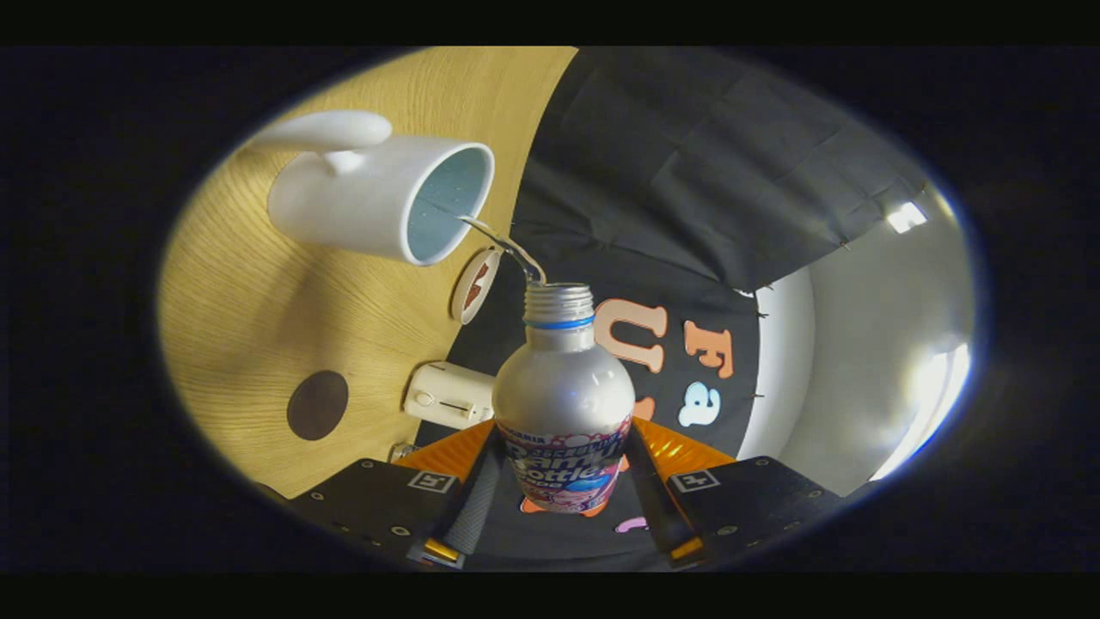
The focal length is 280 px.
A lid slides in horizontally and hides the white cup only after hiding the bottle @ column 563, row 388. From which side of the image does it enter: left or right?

right

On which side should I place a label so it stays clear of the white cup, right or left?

right

